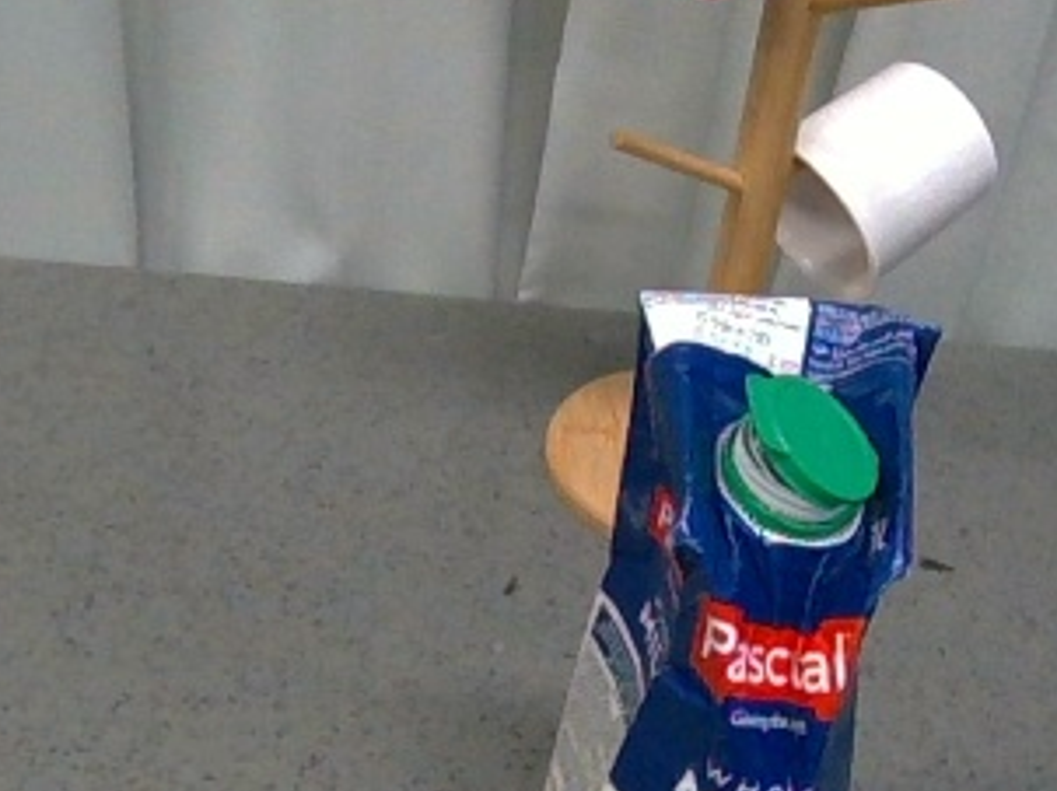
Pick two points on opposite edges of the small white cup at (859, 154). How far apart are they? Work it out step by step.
True size ~ 6.3 cm
Endpoints: (819, 108), (929, 235)
Apparent size = sqrt((929 - 819)**2 + (235 - 108)**2) = 168 px
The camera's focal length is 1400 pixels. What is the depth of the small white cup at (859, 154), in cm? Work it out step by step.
Depth = focal length * true size / apparent size = 1400 * 6.3 / 168 = 52.5 cm
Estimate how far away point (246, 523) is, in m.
0.557
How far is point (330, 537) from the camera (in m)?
0.553
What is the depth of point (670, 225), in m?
0.689
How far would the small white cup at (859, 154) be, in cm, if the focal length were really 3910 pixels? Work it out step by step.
Depth = focal length * true size / apparent size = 3910 * 6.3 / 168 = 146.6 cm
